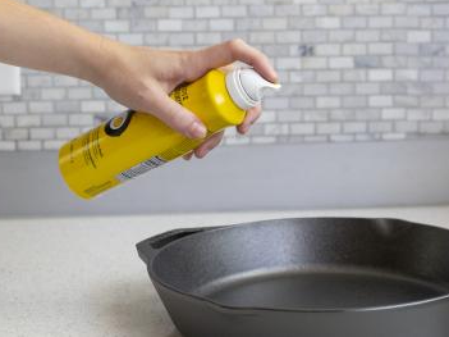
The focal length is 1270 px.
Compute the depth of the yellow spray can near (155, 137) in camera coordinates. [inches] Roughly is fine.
Approximately 45 in.
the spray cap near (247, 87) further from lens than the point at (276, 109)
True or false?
False.
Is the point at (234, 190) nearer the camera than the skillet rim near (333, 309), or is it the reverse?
The skillet rim near (333, 309).
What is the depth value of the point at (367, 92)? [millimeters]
Approximately 1619 mm.
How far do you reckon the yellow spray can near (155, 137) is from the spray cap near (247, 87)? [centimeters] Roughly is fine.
Approximately 10 cm.
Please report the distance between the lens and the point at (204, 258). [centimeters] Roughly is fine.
Approximately 123 cm.
